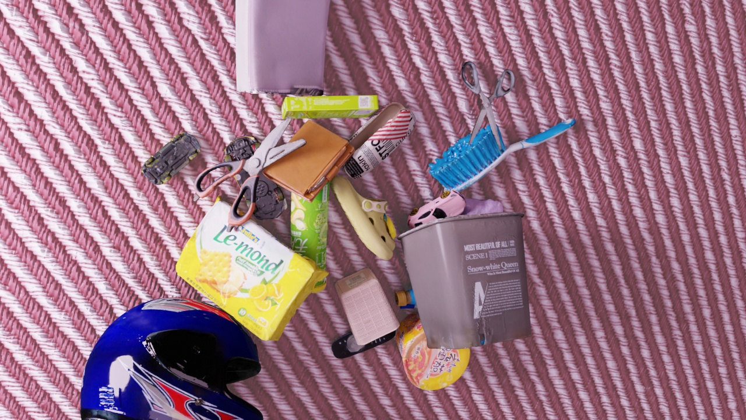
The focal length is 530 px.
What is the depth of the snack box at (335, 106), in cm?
92.2
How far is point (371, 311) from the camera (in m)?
0.99
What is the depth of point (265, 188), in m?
0.93
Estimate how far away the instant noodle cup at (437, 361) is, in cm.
108.6
